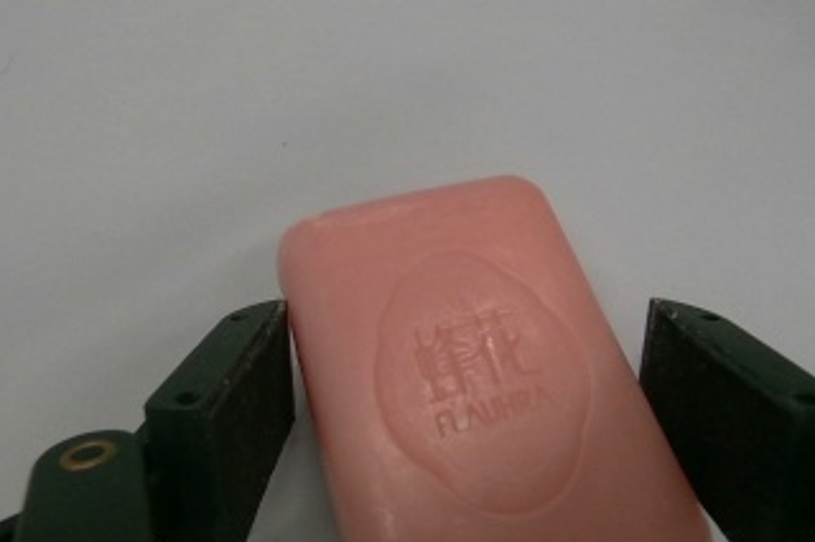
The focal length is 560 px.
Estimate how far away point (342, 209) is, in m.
0.101
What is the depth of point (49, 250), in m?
0.124
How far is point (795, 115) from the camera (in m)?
0.154
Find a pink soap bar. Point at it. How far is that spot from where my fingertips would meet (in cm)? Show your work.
Where the fingertips would meet: at (454, 342), depth ~ 11.4 cm
Pink soap bar: at (513, 502), depth ~ 7.8 cm
Ahead = object depth - fingertip depth = 7.8 - 11.4 = -3.6 cm
Right of the fingertips ~ 0.5 cm
Down from the fingertips ~ 2.1 cm
Distance = sqrt(ahead**2 + right**2 + down**2) = sqrt((-3.6)**2 + 0.5**2 + 2.1**2) = 4.2 cm
